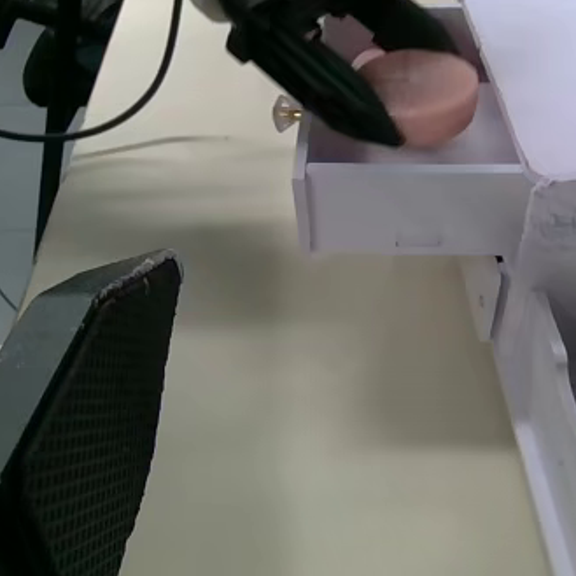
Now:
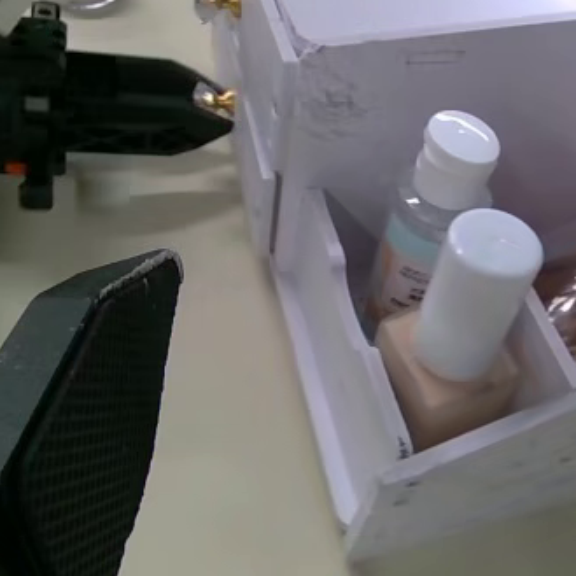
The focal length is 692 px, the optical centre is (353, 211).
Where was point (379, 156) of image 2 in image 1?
out of view
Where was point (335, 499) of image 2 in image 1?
[554, 569]
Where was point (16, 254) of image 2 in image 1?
[286, 328]
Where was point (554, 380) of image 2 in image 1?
out of view
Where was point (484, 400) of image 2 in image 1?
out of view
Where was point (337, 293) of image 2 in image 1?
[560, 387]
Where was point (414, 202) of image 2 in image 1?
out of view
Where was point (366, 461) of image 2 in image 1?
out of view
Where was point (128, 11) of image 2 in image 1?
hidden
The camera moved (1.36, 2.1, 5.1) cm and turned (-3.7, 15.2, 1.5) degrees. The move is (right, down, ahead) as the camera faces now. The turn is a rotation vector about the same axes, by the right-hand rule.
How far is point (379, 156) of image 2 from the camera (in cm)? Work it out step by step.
Same point in image 1: out of view, so can't triangulate
Depth by eye ≈ 24.6 cm
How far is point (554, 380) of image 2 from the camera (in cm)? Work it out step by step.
Same point in image 1: out of view, so can't triangulate
Depth by eye ≈ 18.9 cm
